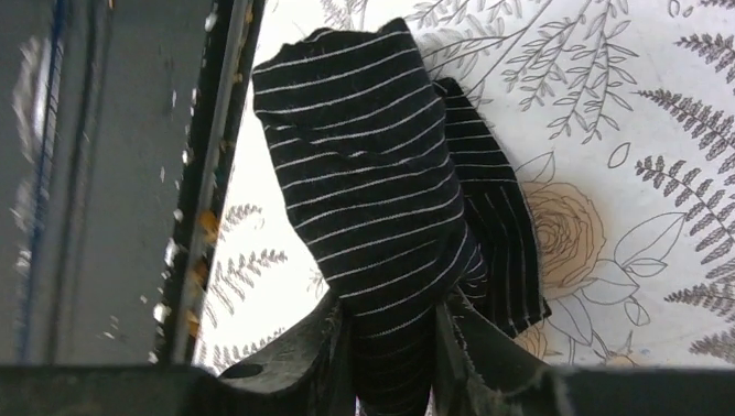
What's the depth to the spot at [667, 59] (m)?
Close to 0.141m.
Tell me how far into the scene the spot at [307, 167] sits, measured from the camera. I need it in m.
I'd estimate 0.114m.
Compare the depth of the spot at [114, 196] and the spot at [322, 231]; which is closer to the camera?
That's the spot at [322, 231].
What's the range from the camera to the spot at [434, 242] (m)?
I'd say 0.112m.
is the spot at [519, 81] nearer to camera compared to the spot at [136, 36]
Reply YES or NO.
YES
